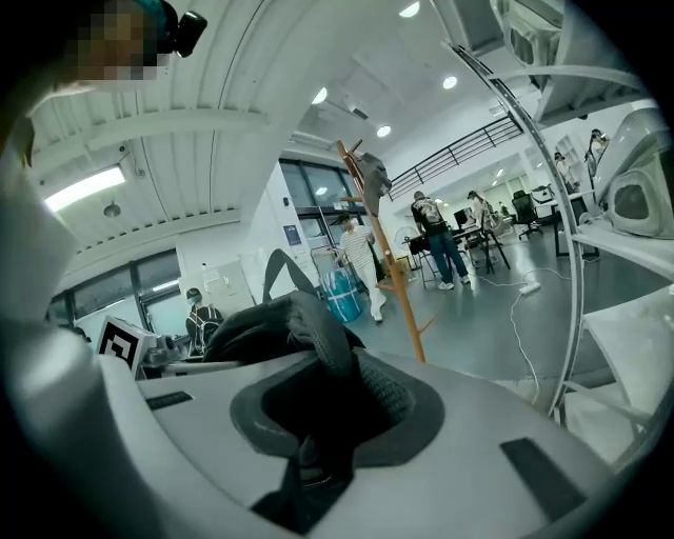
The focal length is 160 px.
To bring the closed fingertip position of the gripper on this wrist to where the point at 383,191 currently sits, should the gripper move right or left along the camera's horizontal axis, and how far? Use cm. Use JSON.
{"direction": "right", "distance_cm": 17.9}

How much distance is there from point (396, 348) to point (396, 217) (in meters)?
5.757

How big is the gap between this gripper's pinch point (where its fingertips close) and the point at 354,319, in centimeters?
272.4

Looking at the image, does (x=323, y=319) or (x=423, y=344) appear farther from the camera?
(x=423, y=344)

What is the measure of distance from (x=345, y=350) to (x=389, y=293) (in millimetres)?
3553

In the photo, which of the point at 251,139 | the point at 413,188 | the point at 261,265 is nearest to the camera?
the point at 251,139

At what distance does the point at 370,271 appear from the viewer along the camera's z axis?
225.0cm

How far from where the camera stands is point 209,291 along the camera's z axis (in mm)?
1792

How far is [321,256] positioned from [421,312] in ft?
8.242

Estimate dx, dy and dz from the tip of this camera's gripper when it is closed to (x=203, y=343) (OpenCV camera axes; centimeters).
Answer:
(-131.9, 67.8, 109.1)

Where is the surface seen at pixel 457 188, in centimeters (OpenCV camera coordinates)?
(392.3, -266.5, 421.1)

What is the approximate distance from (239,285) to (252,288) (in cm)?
19.3

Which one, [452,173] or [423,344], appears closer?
[423,344]

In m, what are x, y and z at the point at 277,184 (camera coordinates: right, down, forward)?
(-1.416, -1.955, 3.281)

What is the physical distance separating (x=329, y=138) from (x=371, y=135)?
5.019ft

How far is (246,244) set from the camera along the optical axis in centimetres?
261.7

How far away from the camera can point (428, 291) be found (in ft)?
8.404

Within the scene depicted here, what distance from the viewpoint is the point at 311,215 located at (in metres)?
3.941

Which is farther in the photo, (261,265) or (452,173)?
(452,173)

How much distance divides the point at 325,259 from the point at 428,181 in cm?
472.4

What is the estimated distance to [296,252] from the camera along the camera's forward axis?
3208mm

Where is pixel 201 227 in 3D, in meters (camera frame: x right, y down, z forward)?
(-2.310, -0.700, 2.144)

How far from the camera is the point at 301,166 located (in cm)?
416.1

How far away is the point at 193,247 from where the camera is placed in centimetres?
198.6

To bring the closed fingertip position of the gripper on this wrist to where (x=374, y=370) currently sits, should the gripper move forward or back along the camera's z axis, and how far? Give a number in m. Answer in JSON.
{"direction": "back", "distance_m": 0.030}

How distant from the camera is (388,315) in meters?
2.315

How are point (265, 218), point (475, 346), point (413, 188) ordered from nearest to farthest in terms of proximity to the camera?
point (475, 346) → point (265, 218) → point (413, 188)
